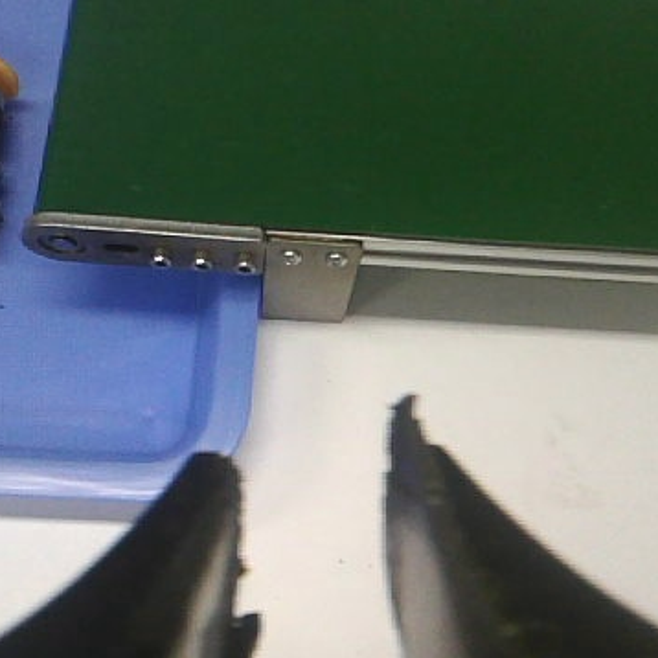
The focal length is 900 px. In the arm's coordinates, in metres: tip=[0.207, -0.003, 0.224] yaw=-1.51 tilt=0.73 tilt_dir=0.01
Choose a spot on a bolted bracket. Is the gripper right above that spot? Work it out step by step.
Bolted bracket: at (309, 272)
Where the gripper would land: (259, 622)
Gap right in the picture ≈ 0.011 m
Gap up in the picture ≈ 0.115 m
Picture right, in the arm's axes = (cos(yaw), sin(yaw)) = (cos(-1.51), sin(-1.51)) = (0.061, -0.998)
Picture up, in the arm's axes = (-sin(yaw), cos(yaw)) = (0.998, 0.061)
Move = gap right * picture right + gap up * picture up = 0.011 * (0.061, -0.998) + 0.115 * (0.998, 0.061) = (0.115, -0.004) m
Goal = tip + move = (0.207, -0.003) + (0.115, -0.004) = (0.322, -0.007) m
Length of the move = sqrt(0.115^2 + (-0.004)^2) = 0.115 m
Lined up (within 0.02 m)? 0.115 >= 0.02, so no
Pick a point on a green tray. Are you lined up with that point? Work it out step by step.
Green tray: at (392, 85)
Where the gripper would land: (259, 622)
Gap right in the picture ≈ 0.037 m
Gap up in the picture ≈ 0.179 m
Picture right, in the arm's axes = (cos(yaw), sin(yaw)) = (cos(-1.51), sin(-1.51)) = (0.061, -0.998)
Picture up, in the arm's axes = (-sin(yaw), cos(yaw)) = (0.998, 0.061)
Move = gap right * picture right + gap up * picture up = 0.037 * (0.061, -0.998) + 0.179 * (0.998, 0.061) = (0.181, -0.026) m
Goal = tip + move = (0.207, -0.003) + (0.181, -0.026) = (0.388, -0.029) m
Length of the move = sqrt(0.181^2 + (-0.026)^2) = 0.183 m
Lined up (within 0.02 m)? 0.183 >= 0.02, so no
